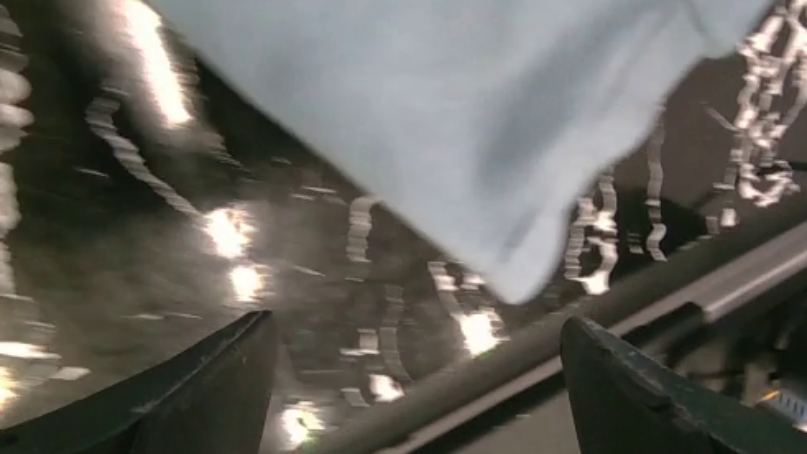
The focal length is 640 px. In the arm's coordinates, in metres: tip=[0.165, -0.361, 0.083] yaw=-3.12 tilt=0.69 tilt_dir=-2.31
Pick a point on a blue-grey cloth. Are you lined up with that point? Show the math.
Blue-grey cloth: at (474, 27)
Going straight down, the gripper lands at: (309, 239)
Offset right in the image ≈ 0.059 m
Offset up in the image ≈ 0.064 m
Image right, in the arm's axes = (cos(yaw), sin(yaw)) = (cos(-3.12), sin(-3.12)) = (-1.000, -0.022)
Image up, in the arm's axes = (-sin(yaw), cos(yaw)) = (0.022, -1.000)
Move = offset right × image right + offset up × image up = 0.059 × (-1.000, -0.022) + 0.064 × (0.022, -1.000) = (-0.058, -0.065) m
New position = tip + move = (0.165, -0.361) + (-0.058, -0.065) = (0.107, -0.426) m
Distance to move = √((-0.058)² + (-0.065)²) = 0.087 m
Lined up (within 0.02 m)? 0.087 ≥ 0.02, so no
